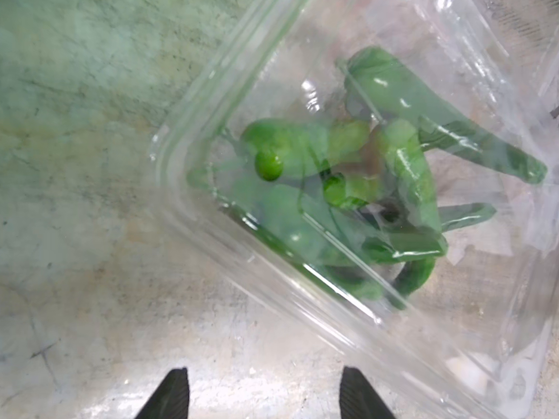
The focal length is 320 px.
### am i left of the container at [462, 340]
Yes

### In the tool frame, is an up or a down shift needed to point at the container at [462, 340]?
Down

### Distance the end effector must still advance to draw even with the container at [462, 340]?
9.6 centimeters

